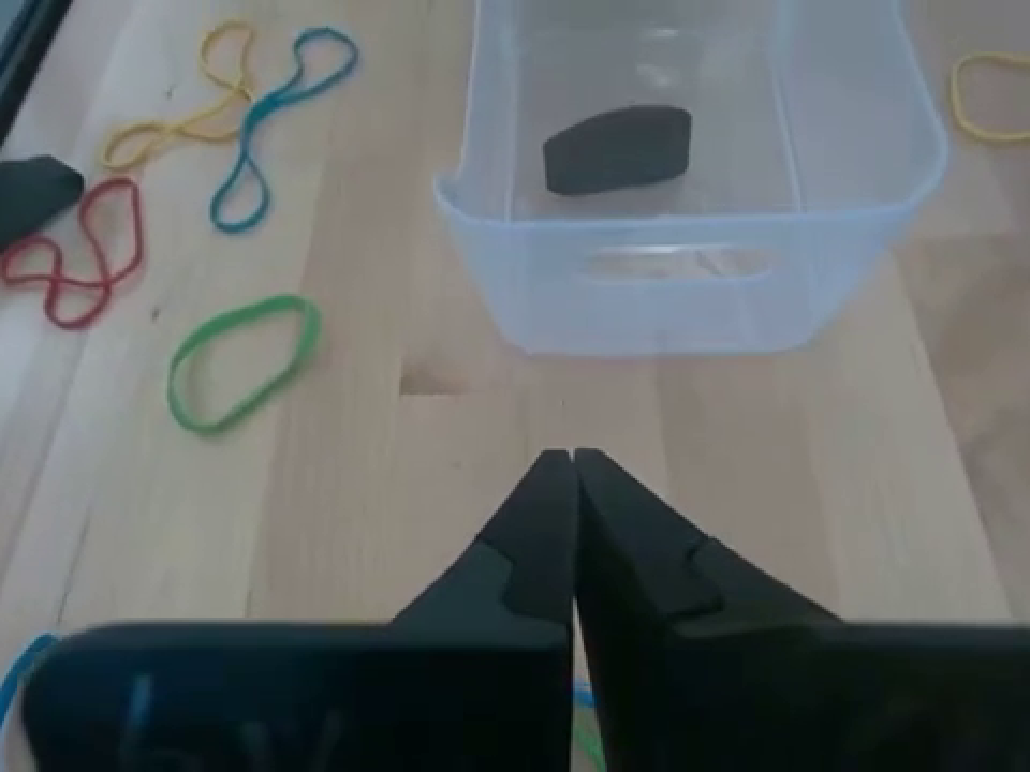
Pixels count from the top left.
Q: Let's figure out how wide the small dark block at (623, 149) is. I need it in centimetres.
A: 3.1 centimeters
